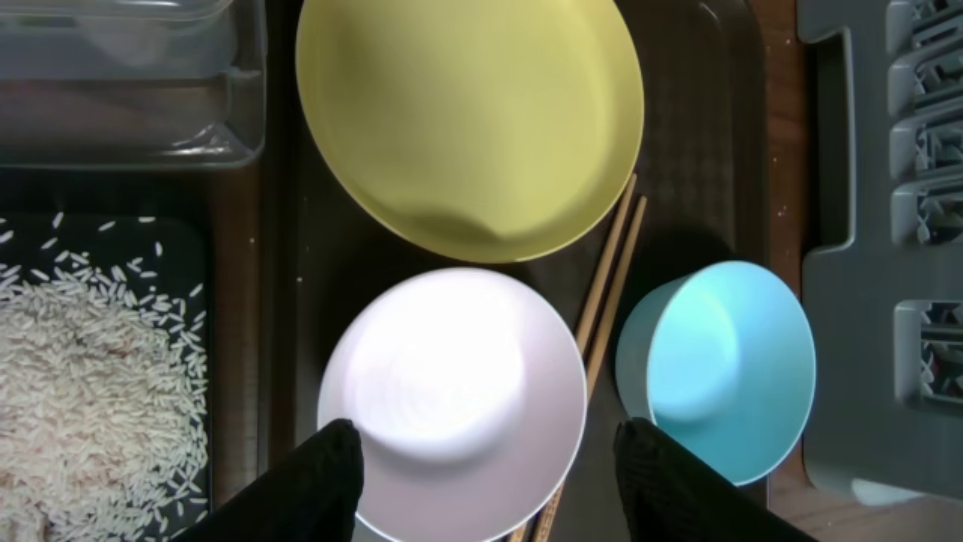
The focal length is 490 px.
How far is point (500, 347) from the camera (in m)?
0.254
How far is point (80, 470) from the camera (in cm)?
19.7
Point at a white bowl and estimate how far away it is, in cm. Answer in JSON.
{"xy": [453, 383], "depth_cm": 25.1}
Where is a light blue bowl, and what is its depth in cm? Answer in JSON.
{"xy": [716, 353], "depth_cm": 31.1}
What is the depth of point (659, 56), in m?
0.309
